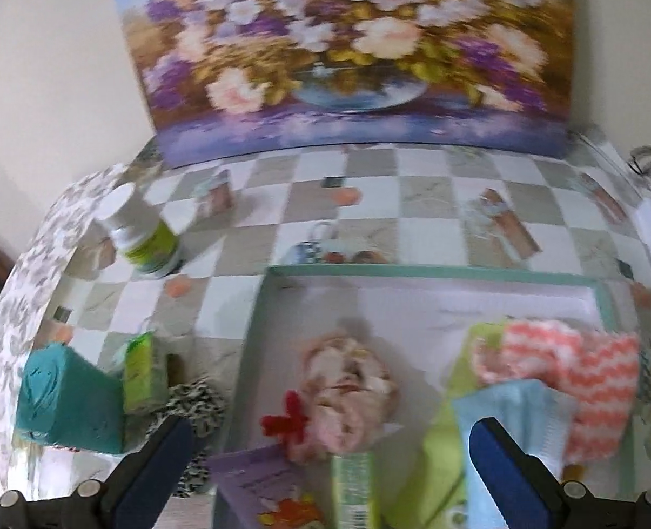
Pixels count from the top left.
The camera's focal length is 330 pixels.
Q: Give the 3D distance separating the red bow seen at (284, 420) and the purple packet seen at (280, 506). Use a full sentence.
A: The red bow seen at (284, 420) and the purple packet seen at (280, 506) sit about 61mm from each other.
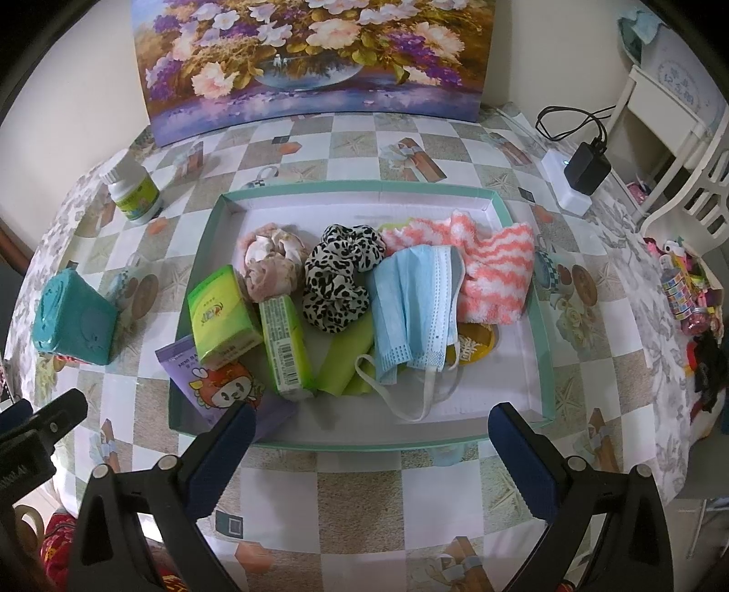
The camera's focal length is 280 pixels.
Q: Give the 3D distance separating the spot at (315, 396) and the checkered bench seen at (365, 478). Use a full sentence.
A: The spot at (315, 396) and the checkered bench seen at (365, 478) sit about 71mm from each other.
